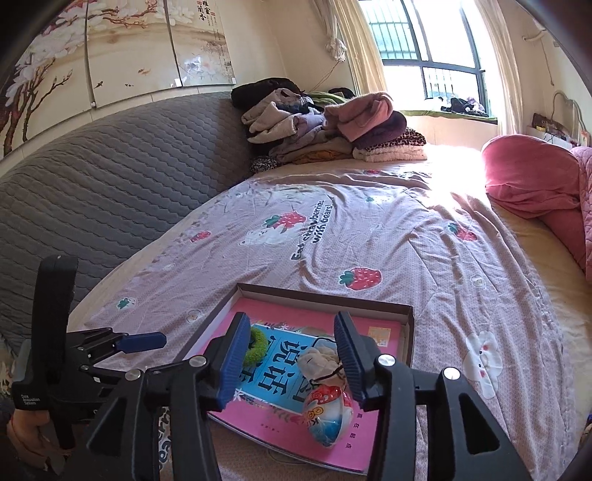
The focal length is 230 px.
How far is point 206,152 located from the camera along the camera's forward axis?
3.329 feet

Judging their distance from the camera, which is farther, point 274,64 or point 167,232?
point 274,64

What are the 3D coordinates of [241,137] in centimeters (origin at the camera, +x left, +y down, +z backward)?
(32.1, -74.0, -121.8)

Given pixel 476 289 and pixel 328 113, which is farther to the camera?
pixel 328 113

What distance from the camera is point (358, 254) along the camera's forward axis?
1.461ft

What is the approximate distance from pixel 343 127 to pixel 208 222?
79.8cm

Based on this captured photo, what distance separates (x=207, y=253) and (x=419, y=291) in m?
0.50

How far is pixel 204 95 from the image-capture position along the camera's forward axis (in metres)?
1.07

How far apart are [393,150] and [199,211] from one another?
3.054 ft

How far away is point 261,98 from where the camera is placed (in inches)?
44.19

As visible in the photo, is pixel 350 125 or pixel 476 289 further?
pixel 350 125

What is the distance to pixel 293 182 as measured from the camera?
86.3 cm

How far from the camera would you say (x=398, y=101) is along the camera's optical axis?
2.19 meters

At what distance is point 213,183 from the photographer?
3.488ft

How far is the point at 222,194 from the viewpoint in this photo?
1.06m

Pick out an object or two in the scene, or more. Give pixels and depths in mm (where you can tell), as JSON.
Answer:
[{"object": "grey padded headboard", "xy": [93, 178]}, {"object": "beige scrunchie", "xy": [320, 360], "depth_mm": 220}, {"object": "green scrunchie", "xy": [257, 346], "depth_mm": 294}]

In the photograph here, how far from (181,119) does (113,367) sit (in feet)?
3.57

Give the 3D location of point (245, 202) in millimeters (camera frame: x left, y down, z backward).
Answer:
(173, -205, -793)
